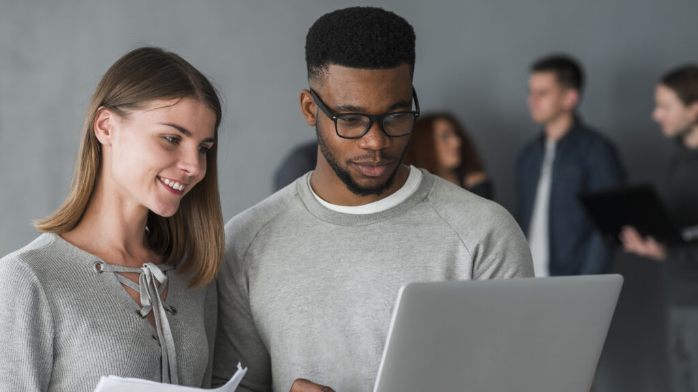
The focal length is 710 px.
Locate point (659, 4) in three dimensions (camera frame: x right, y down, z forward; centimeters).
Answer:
(159, -98, 362)

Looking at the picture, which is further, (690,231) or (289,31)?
(289,31)

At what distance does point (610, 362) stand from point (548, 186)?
3.41ft

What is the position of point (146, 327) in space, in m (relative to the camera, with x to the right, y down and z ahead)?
(-0.36, 0.23, 1.26)

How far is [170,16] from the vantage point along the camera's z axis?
337cm

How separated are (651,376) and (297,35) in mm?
2493

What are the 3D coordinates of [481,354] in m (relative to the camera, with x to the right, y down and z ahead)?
(0.19, 0.23, 1.04)

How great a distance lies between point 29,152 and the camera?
3.22 metres

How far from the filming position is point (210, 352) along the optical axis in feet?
4.63

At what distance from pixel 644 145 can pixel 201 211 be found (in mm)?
2858

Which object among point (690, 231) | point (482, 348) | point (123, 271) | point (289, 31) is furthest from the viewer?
point (289, 31)

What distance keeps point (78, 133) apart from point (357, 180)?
2.24 metres

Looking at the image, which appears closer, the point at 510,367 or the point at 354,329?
the point at 510,367

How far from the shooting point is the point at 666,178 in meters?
3.09

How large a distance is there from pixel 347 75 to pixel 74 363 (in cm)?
68

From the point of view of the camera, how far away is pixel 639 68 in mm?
3619

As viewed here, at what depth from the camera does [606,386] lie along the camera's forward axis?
11.9ft

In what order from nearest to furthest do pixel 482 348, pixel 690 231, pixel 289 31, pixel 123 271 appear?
pixel 482 348 < pixel 123 271 < pixel 690 231 < pixel 289 31

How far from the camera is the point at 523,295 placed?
1033mm

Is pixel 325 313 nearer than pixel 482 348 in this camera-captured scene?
No

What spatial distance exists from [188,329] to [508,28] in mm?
2815

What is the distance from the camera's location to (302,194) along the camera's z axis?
4.77 feet

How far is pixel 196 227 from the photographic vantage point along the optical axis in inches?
57.4
